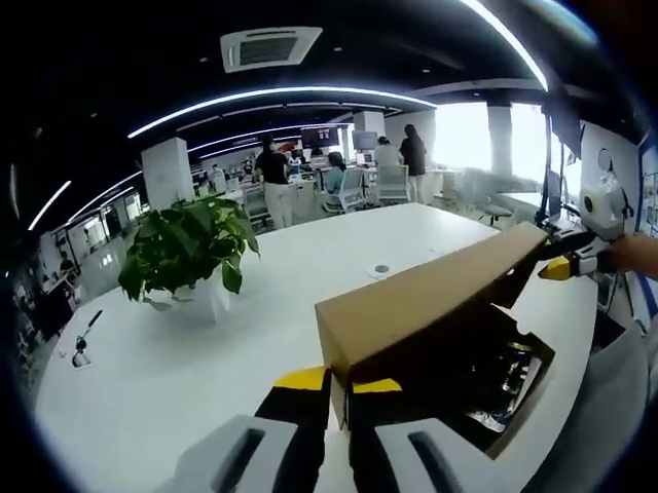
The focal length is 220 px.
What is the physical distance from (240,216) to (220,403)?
0.437 meters

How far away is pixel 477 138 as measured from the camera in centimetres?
332.3

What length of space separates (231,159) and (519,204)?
6.812 m

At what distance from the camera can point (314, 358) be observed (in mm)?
363

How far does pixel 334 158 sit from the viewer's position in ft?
8.488

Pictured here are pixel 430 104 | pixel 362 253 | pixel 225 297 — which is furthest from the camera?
pixel 430 104

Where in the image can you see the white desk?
(154, 380)

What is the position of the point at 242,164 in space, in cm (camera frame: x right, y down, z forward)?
(-283.4, -301.4, 537.1)

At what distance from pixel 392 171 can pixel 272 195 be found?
1643mm

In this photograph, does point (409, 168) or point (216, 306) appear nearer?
point (216, 306)

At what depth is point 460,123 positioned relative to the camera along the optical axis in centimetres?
353.9

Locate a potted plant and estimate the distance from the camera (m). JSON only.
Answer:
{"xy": [185, 247], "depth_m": 0.308}

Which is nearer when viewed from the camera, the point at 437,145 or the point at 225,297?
the point at 225,297

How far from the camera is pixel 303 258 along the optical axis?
0.723 metres

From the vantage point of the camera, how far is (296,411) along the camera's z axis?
0.215 feet

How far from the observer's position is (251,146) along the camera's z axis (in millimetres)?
5344

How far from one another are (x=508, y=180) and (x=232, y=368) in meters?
4.286

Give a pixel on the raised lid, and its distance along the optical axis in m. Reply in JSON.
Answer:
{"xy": [427, 298], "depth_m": 0.112}

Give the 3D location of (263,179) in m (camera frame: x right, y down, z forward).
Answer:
(-0.943, -1.110, 2.440)

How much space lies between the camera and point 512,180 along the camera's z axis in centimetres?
268.6
